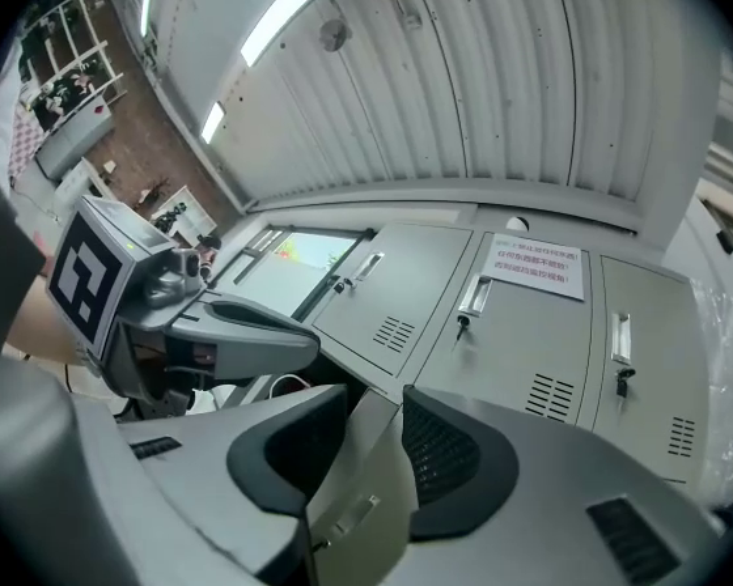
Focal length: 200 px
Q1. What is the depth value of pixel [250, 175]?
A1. 302.2 cm

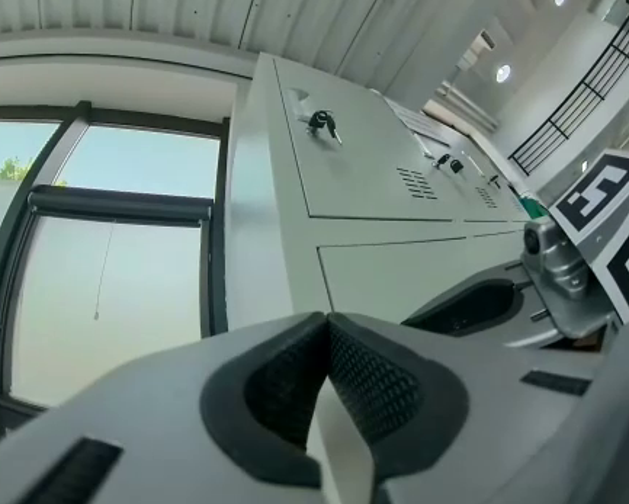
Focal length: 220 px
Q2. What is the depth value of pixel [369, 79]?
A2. 131.8 cm

